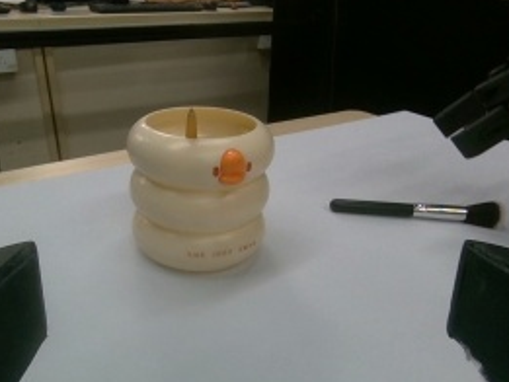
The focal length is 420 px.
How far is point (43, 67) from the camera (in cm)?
137.2
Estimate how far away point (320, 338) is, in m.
0.255
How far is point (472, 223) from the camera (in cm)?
37.7
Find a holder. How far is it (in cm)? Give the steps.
Pixel: (199, 190)
Opposite edges: (131, 190), (268, 190)
Size in pixels = 268 - 131 = 137 px
Real size ~ 9.5 cm
Distance from the camera = focal length * real size / size in pixels = 420 * 9.5 / 137 = 29.1 cm
